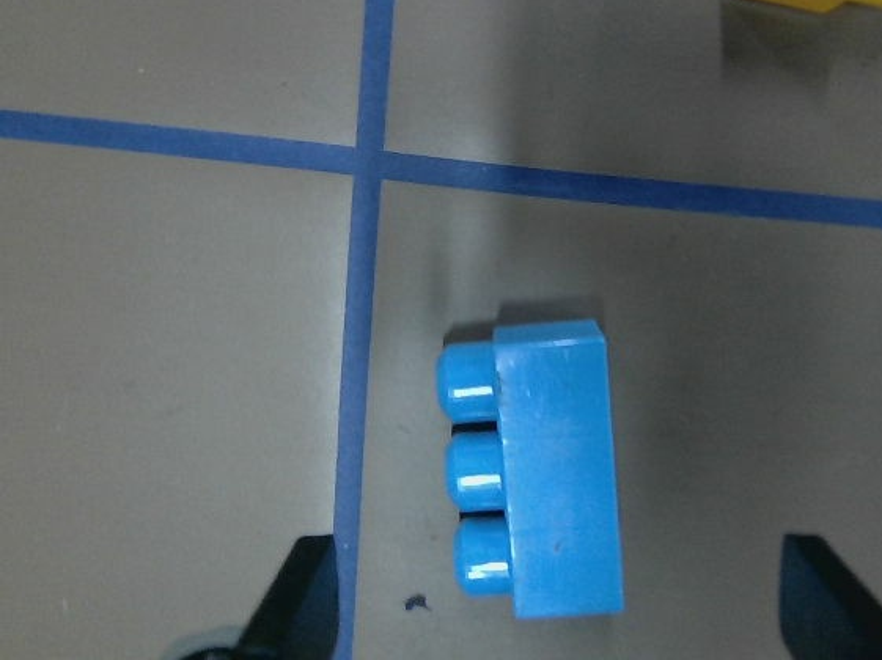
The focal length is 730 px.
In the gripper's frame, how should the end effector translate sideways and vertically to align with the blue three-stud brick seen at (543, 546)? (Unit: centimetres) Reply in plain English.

Move 0.1 cm left and 2.9 cm down.

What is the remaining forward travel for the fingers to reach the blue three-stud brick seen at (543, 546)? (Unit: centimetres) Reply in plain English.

6.1 cm along the approach axis.

